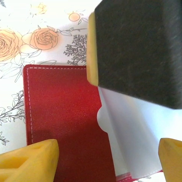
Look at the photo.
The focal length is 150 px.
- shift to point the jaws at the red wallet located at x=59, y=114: left: 4.0 cm; up: 0.2 cm
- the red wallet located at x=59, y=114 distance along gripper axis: 3.1 cm
